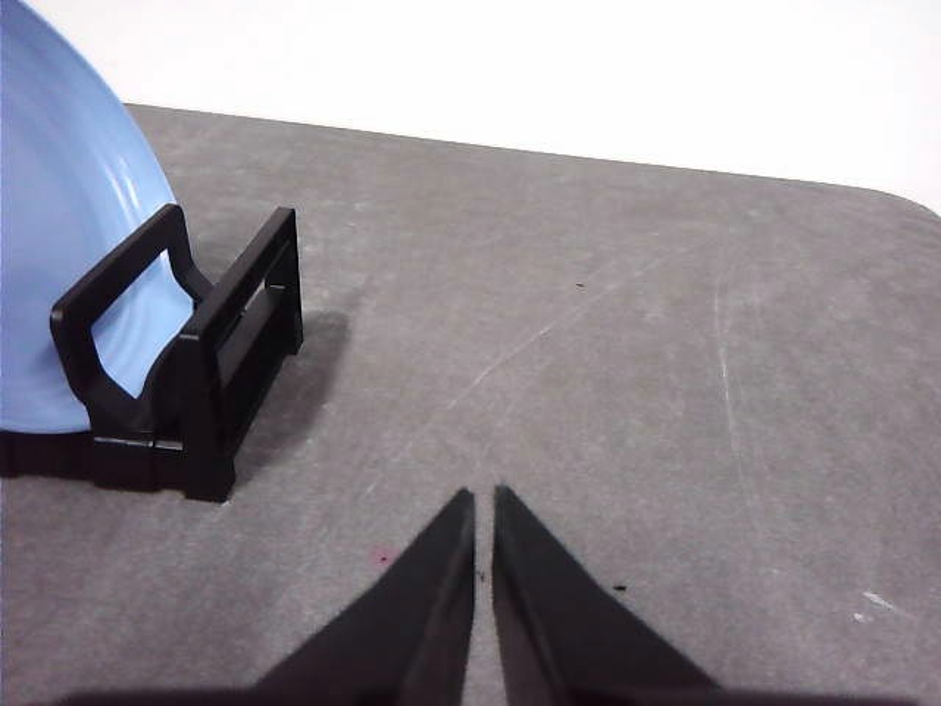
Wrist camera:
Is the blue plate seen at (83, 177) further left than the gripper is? yep
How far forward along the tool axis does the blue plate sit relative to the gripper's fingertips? 234 millimeters
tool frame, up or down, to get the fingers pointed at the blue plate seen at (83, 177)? up
